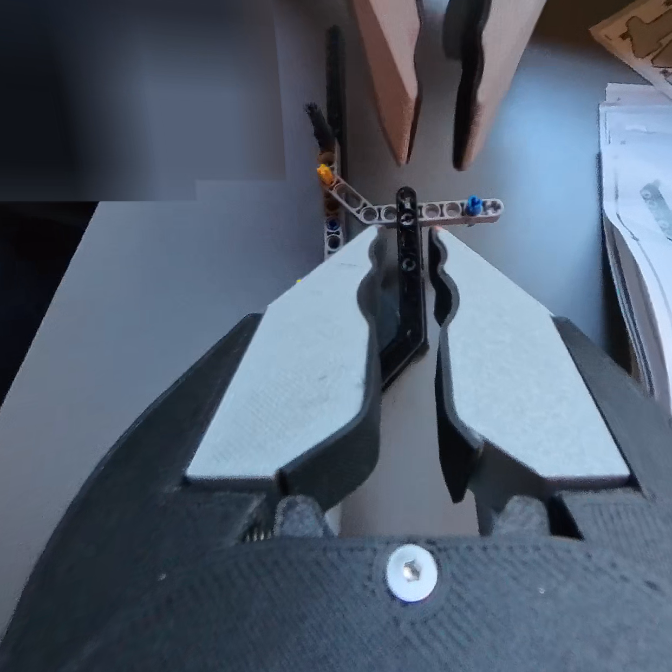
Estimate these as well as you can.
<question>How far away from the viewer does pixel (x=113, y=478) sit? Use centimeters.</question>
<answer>That's 7.3cm.</answer>
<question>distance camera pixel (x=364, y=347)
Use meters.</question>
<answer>0.089m, roughly.</answer>
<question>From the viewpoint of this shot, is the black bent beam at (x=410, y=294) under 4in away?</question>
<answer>No</answer>
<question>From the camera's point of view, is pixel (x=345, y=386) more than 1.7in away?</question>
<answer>Yes</answer>
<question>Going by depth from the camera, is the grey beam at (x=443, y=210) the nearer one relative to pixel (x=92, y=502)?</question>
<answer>No</answer>
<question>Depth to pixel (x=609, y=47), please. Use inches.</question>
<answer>It's 7.2in away.</answer>
